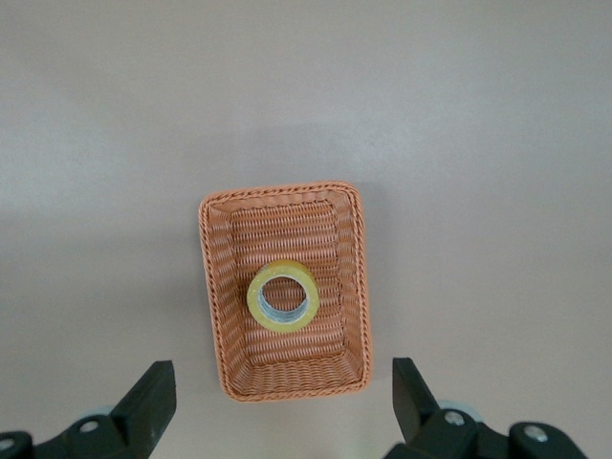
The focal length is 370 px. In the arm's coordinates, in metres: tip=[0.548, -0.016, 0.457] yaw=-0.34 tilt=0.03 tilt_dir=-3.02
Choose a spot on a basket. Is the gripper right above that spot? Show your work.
Basket: at (309, 224)
Where the gripper would land: (307, 231)
Offset right in the picture ≈ 0.003 m
Offset up in the picture ≈ 0.012 m
Picture right, in the arm's axes = (cos(yaw), sin(yaw)) = (cos(-0.34), sin(-0.34)) = (0.943, -0.333)
Picture up, in the arm's axes = (-sin(yaw), cos(yaw)) = (0.333, 0.943)
Move = offset right · picture right + offset up · picture up = 0.003 · (0.943, -0.333) + 0.012 · (0.333, 0.943) = (0.007, 0.010) m
New position = tip + move = (0.548, -0.016) + (0.007, 0.010) = (0.555, -0.006) m
Length of the move = √(0.007² + 0.010²) = 0.012 m
Lined up (within 0.02 m)? 0.012 < 0.02, so yes
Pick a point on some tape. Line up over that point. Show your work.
Tape: at (279, 320)
Where the gripper would land: (307, 231)
Offset right in the picture ≈ -0.045 m
Offset up in the picture ≈ -0.141 m
Picture right, in the arm's axes = (cos(yaw), sin(yaw)) = (cos(-0.34), sin(-0.34)) = (0.943, -0.333)
Picture up, in the arm's axes = (-sin(yaw), cos(yaw)) = (0.333, 0.943)
Move = offset right · picture right + offset up · picture up = -0.045 · (0.943, -0.333) + (-0.141) · (0.333, 0.943) = (-0.089, -0.118) m
New position = tip + move = (0.548, -0.016) + (-0.089, -0.118) = (0.459, -0.134) m
Length of the move = √((-0.089)² + (-0.118)²) = 0.148 m
Lined up already (within 0.02 m)? 0.148 ≥ 0.02, so no
